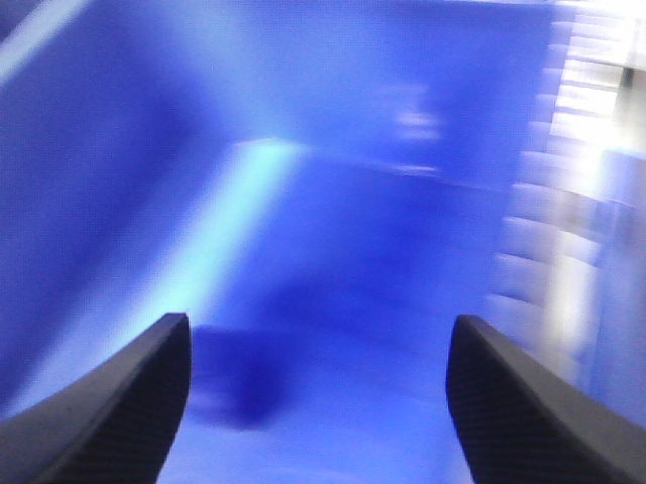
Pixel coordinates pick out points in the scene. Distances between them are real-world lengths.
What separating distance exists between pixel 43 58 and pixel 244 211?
191mm

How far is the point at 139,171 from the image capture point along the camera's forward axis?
47.1cm

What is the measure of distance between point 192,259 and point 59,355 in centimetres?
12.3

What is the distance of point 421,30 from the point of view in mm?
318

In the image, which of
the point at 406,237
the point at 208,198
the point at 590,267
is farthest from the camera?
the point at 208,198

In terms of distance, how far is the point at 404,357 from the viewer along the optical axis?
35.6 cm

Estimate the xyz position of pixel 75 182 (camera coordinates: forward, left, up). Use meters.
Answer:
(0.408, 0.200, 0.035)

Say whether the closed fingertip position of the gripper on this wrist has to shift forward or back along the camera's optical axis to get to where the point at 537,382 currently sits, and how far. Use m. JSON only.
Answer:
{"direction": "back", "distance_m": 0.030}

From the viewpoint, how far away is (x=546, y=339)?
0.34 meters

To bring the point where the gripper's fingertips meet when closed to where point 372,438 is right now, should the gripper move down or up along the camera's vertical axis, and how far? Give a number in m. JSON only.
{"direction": "down", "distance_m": 0.109}

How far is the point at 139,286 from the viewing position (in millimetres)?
421

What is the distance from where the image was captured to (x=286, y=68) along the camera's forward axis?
0.39 meters

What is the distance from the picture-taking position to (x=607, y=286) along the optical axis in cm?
35.1

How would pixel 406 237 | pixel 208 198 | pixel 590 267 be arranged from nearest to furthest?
pixel 590 267, pixel 406 237, pixel 208 198

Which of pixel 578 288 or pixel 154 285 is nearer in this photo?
pixel 578 288

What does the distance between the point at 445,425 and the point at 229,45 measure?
31.5cm

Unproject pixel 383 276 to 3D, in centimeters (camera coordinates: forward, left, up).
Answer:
(39.8, -4.8, -4.1)

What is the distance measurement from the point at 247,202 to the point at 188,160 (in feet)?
0.28

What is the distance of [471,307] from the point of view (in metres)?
0.37

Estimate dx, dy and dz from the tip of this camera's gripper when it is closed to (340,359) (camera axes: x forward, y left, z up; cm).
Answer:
(24.3, -1.3, -6.7)

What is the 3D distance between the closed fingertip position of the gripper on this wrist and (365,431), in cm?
23.8

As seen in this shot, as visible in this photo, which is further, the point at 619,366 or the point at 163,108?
the point at 163,108

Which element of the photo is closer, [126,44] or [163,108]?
[126,44]

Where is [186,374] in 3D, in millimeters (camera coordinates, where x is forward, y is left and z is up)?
(124, 34, -37)

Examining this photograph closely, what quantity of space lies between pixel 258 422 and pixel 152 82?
0.31 meters

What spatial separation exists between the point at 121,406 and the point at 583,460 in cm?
7.2

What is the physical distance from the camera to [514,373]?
3.70 inches
